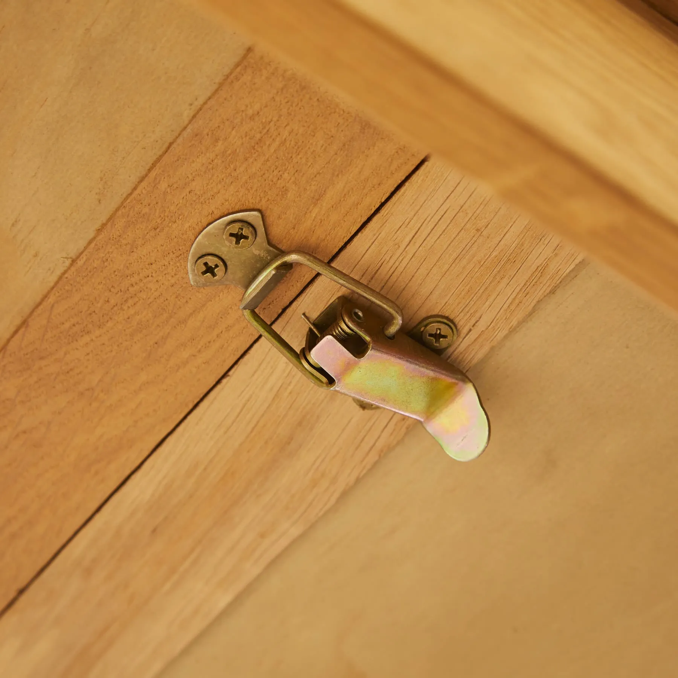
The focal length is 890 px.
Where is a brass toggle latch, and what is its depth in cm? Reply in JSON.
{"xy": [349, 336], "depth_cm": 17.3}
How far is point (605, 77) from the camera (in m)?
0.131
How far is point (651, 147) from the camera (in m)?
0.130
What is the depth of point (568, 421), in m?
0.193
